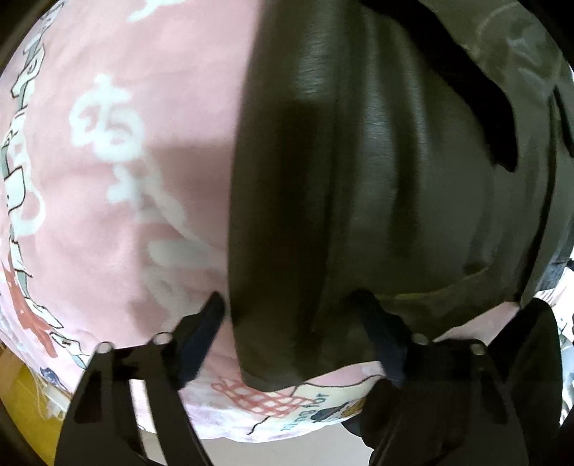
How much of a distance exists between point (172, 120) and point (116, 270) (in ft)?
0.297

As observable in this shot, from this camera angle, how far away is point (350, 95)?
0.080 m

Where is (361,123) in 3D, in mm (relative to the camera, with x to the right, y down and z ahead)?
(32, -50, 85)

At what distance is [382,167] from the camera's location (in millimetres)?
92

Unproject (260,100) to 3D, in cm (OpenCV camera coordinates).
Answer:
(-1.2, -5.6, 7.9)

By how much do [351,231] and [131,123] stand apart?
119 mm

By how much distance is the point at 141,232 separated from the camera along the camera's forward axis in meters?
0.093

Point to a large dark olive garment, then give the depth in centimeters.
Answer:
(377, 172), 9.3 centimeters

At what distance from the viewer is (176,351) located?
0.063 meters

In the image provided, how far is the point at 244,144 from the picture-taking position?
0.280 ft

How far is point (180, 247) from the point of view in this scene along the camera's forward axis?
0.098m

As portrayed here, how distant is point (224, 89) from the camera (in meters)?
0.076

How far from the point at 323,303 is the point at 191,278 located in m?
0.070

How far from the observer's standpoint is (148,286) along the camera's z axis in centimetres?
10.5

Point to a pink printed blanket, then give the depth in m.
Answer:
(118, 179), 0.082 m

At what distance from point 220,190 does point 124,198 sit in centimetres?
5.2
